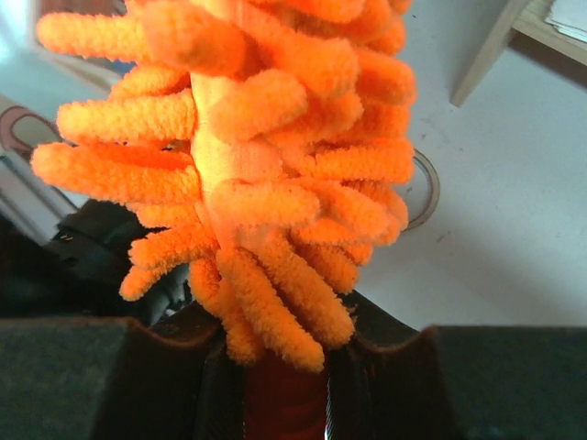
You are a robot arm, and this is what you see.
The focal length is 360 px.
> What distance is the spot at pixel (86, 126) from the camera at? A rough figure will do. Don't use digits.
seven centimetres
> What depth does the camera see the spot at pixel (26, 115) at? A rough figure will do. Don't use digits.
forty-two centimetres
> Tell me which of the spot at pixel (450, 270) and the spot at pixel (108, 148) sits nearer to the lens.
the spot at pixel (108, 148)
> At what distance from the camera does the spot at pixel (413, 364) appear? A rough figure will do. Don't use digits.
four centimetres
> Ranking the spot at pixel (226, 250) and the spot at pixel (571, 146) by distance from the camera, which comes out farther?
the spot at pixel (571, 146)
